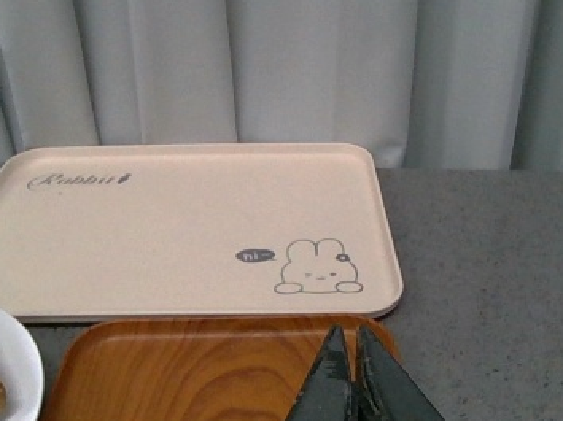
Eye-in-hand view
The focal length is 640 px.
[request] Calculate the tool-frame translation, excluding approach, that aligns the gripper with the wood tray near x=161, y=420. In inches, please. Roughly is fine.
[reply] 3 inches to the left and 9 inches down
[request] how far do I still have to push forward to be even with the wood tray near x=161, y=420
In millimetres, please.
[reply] 188 millimetres
